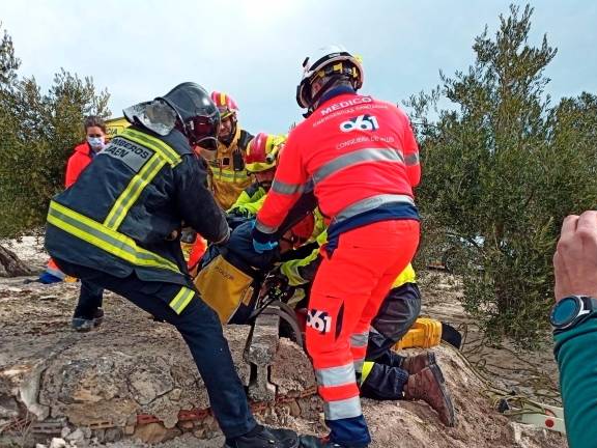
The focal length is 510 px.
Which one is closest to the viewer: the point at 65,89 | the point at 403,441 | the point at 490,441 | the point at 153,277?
the point at 153,277

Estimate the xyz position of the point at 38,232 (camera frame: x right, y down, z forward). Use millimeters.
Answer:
(-4370, 148, 8302)

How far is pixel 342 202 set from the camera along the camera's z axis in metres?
2.93

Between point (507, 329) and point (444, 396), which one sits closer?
point (444, 396)

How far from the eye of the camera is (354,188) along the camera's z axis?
2910 mm

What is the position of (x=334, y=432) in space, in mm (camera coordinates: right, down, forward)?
(195, 1154, 2835)

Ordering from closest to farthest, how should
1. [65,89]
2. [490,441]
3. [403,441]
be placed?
[403,441] → [490,441] → [65,89]

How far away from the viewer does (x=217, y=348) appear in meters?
2.72

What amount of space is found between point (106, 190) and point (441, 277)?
7.17m

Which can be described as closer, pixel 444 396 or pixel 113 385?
pixel 113 385

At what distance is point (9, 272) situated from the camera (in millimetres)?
7929

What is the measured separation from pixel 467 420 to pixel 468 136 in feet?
13.2

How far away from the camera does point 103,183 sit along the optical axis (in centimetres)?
266

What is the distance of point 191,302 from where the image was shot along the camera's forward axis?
2.74 m

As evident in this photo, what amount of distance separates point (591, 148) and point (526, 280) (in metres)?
2.40

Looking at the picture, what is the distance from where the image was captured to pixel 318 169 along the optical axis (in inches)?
120

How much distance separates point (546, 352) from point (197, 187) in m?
7.17

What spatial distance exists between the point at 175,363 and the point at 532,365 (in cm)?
568

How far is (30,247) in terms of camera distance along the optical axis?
12.3 m

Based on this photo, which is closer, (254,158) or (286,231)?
(286,231)

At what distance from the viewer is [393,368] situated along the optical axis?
3776 mm

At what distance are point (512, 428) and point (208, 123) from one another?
11.5ft

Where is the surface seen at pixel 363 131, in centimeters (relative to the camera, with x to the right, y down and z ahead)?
(38, -54, 302)
